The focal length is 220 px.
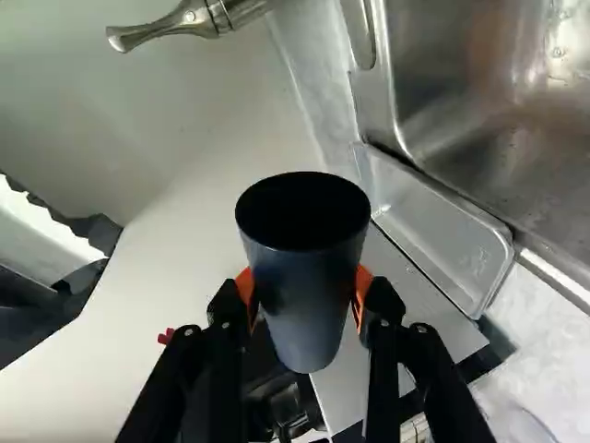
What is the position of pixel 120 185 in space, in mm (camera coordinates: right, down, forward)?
(-337, -82, 403)

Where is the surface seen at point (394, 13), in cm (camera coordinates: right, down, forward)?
(10.6, -25.1, 25.0)

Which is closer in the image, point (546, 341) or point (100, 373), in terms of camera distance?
point (546, 341)

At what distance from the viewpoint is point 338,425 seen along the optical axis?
33.9 cm

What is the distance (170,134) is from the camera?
0.382 metres

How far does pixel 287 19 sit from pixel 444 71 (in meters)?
0.241

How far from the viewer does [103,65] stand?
304 millimetres

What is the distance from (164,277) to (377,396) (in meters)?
0.607

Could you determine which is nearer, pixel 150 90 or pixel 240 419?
pixel 240 419

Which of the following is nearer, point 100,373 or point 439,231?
point 439,231

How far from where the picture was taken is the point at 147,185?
0.419m

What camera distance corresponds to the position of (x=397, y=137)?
0.349 m

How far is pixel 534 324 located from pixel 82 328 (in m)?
0.934

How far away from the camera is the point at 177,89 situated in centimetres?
34.9

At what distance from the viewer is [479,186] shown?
0.889 feet

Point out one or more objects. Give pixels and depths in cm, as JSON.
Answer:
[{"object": "shallow silver metal tray", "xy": [438, 235], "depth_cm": 38.4}]

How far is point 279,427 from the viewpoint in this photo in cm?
53.9

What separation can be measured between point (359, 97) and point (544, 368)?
49.3 cm
